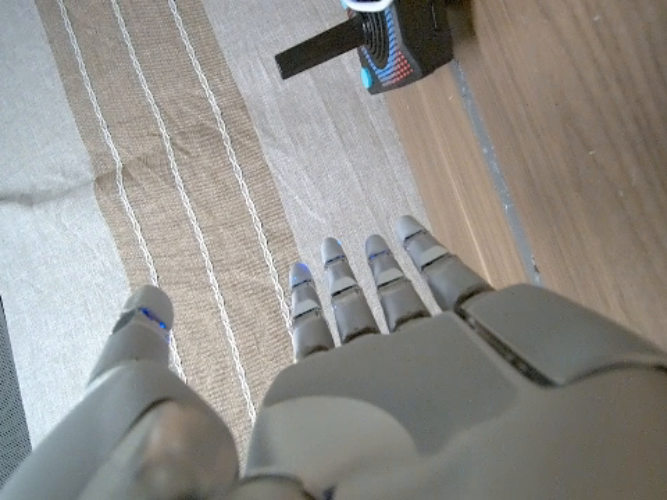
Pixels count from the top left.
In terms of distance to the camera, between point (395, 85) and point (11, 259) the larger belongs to point (11, 259).
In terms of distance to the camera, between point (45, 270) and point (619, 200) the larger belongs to point (45, 270).
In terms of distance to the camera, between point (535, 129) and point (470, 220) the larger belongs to point (470, 220).
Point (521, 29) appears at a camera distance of 17.4 centimetres.
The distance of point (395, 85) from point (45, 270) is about 71.4 centimetres.
